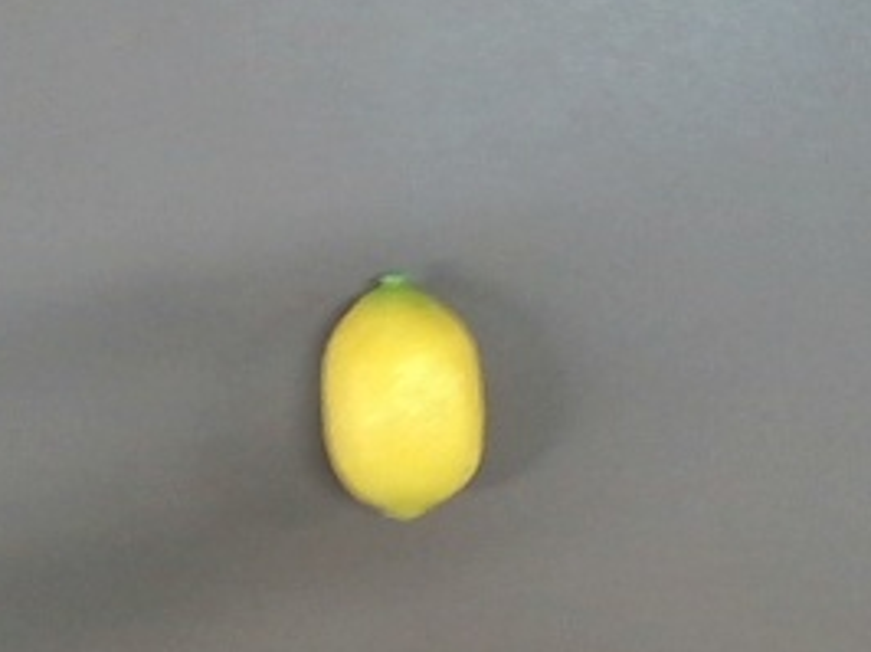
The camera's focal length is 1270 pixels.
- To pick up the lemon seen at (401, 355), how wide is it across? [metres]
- The lemon seen at (401, 355): about 0.061 m.
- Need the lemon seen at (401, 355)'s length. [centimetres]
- close to 9.3 cm
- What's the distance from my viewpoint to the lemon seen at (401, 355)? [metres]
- The camera is 0.470 m from the lemon seen at (401, 355).
